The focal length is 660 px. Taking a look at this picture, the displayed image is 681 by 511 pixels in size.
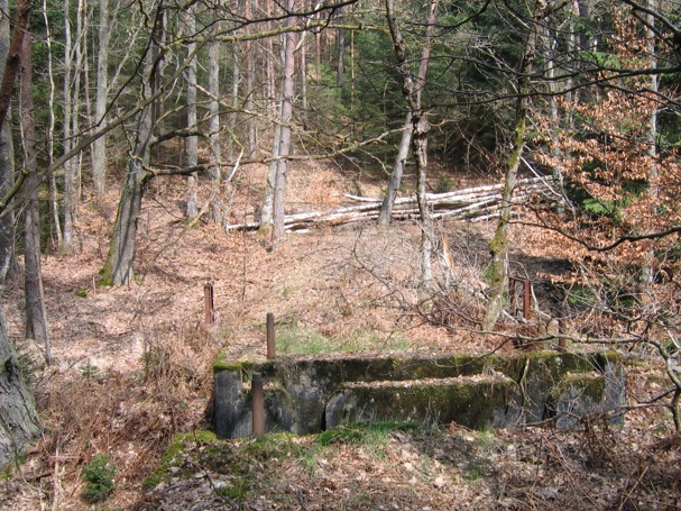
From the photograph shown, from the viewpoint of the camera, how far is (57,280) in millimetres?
16409

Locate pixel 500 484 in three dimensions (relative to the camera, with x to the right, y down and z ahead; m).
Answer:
(1.43, 2.04, 5.78)

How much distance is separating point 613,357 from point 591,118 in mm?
6060

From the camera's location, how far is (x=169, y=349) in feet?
31.8

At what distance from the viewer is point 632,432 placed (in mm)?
6871

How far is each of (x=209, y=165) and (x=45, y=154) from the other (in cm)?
1087

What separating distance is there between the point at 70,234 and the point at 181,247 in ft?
9.99

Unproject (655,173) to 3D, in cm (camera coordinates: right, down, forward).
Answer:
(556, -144, 1153)

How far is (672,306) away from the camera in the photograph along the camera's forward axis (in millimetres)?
8398

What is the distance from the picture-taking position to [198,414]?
8794 mm

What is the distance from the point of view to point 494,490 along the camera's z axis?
18.8 ft

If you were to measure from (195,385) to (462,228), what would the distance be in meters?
12.5

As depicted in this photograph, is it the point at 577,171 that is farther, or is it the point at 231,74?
the point at 231,74

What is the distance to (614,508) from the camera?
5.07 m

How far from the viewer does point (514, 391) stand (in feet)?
26.1

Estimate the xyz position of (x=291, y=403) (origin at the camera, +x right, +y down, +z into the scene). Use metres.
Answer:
(-0.63, 1.89, 8.39)

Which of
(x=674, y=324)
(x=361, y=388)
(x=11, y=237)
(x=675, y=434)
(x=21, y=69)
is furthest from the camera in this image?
(x=11, y=237)

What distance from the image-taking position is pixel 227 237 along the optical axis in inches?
799

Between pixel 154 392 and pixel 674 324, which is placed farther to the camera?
pixel 154 392

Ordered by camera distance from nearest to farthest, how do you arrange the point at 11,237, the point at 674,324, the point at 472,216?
the point at 674,324 < the point at 11,237 < the point at 472,216

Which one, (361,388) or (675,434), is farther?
(361,388)

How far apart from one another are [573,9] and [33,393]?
14.7m

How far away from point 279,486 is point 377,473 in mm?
998
